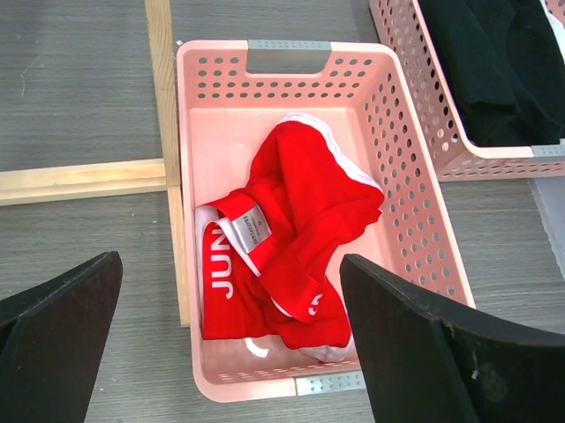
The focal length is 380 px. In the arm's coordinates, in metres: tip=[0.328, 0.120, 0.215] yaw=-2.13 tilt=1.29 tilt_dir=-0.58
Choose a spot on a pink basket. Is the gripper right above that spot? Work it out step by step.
Pink basket: pixel (236, 101)
Spot straight below the gripper: (211, 328)
Error right in the image ≈ 0.020 m
Error up in the image ≈ 0.232 m
Image right, in the arm's axes = (cos(yaw), sin(yaw)) = (cos(-2.13), sin(-2.13)) = (-0.531, -0.848)
Image up, in the arm's axes = (-sin(yaw), cos(yaw)) = (0.848, -0.531)
Move = error right × image right + error up × image up = 0.020 × (-0.531, -0.848) + 0.232 × (0.848, -0.531) = (0.186, -0.140) m
New position = tip + move = (0.328, 0.120) + (0.186, -0.140) = (0.514, -0.020) m
Length of the move = √(0.186² + (-0.140)²) = 0.233 m
Lined up (within 0.02 m)? 0.233 ≥ 0.02, so no
